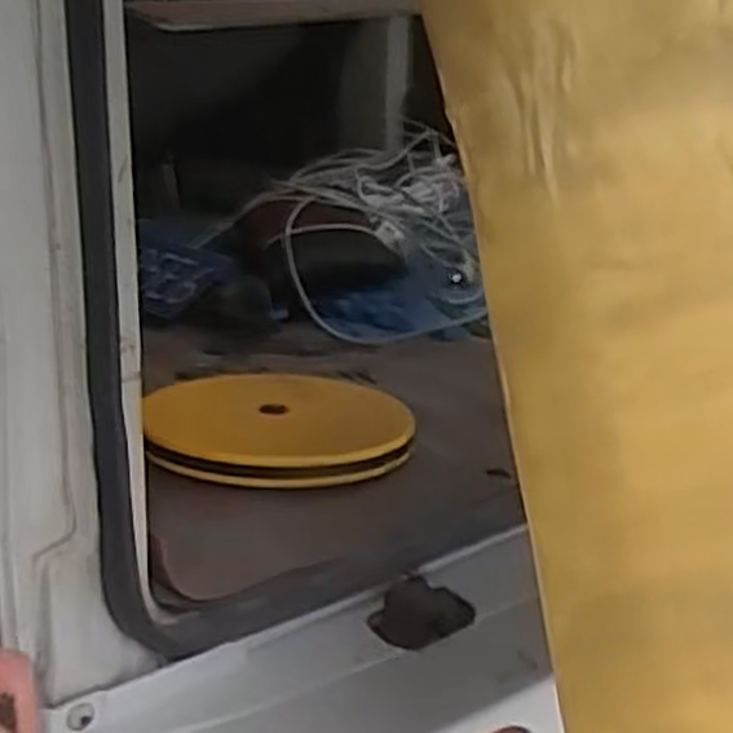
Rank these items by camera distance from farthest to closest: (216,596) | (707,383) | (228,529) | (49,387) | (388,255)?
(388,255)
(228,529)
(216,596)
(49,387)
(707,383)

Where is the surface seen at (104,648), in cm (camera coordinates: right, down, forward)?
(-16.6, 17.8, 60.6)

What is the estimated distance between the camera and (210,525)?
0.757m

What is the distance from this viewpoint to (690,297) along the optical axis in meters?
0.219

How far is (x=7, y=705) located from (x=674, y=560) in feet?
0.642

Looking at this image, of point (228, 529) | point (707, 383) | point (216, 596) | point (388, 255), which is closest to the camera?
point (707, 383)

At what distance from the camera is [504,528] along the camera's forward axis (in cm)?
82.5

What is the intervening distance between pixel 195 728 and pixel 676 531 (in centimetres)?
48.5

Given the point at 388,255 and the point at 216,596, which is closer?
the point at 216,596

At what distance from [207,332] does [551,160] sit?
1.113 m

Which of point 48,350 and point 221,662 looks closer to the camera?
point 48,350

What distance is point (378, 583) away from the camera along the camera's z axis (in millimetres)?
754

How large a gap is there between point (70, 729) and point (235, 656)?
0.134m

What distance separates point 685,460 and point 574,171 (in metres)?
0.071

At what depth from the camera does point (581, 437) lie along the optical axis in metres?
0.226

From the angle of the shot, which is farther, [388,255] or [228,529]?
[388,255]

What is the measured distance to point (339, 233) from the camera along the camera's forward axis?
1.446 m

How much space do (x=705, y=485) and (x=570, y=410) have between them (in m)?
0.033

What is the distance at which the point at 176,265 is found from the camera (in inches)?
58.27

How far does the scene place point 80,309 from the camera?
21.99 inches

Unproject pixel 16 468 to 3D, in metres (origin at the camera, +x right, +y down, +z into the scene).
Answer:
(-0.205, 0.060, 0.556)

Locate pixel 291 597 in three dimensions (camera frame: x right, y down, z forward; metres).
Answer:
(-0.054, 0.165, 0.689)

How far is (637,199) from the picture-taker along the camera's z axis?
221mm
